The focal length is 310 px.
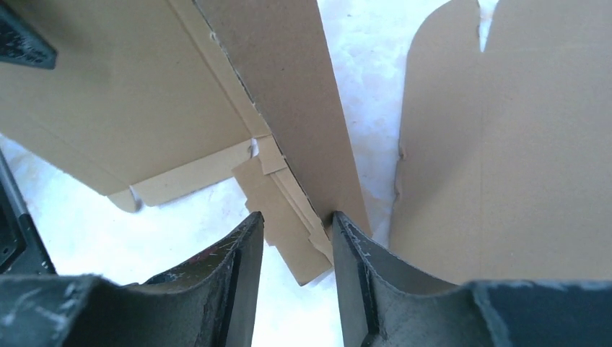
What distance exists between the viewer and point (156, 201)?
29.9 cm

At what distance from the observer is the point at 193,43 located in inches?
7.63

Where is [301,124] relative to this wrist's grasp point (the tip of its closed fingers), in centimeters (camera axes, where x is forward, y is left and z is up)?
(-2.8, -0.2, 4.0)

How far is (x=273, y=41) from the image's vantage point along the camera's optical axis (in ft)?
0.324

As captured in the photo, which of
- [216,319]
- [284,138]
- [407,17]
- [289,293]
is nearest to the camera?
[216,319]

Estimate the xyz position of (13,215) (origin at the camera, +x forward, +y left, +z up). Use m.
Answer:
(0.362, 0.343, -0.047)

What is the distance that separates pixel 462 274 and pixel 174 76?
0.234 m

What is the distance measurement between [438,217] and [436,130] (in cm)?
7.1

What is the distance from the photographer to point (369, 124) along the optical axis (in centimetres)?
27.1

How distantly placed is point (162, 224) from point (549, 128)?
33.3 centimetres

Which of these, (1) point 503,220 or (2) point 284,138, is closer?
(2) point 284,138

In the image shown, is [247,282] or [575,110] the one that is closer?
[247,282]

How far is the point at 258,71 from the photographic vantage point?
10.1cm

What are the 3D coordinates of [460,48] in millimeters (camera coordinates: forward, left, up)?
(268, -133, 110)

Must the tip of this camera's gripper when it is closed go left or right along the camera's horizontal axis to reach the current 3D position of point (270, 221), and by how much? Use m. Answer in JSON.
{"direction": "left", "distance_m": 0.025}

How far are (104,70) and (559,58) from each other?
0.327 m

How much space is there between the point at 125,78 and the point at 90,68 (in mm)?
19

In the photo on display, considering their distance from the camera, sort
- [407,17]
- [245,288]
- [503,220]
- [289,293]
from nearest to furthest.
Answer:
[245,288]
[503,220]
[289,293]
[407,17]

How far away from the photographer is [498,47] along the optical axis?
25.8 cm

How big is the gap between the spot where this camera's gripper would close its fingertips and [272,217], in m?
0.116

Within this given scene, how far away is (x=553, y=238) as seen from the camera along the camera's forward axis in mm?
199

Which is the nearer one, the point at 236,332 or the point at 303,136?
the point at 236,332

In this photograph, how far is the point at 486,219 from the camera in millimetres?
215

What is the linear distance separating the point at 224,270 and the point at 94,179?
0.253 metres

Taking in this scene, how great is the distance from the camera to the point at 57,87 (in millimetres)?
195

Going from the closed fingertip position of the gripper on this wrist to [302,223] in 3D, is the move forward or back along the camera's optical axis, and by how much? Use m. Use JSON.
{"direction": "forward", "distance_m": 0.104}

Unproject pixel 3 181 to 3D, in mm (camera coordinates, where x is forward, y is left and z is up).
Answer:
(391, 384, -8)
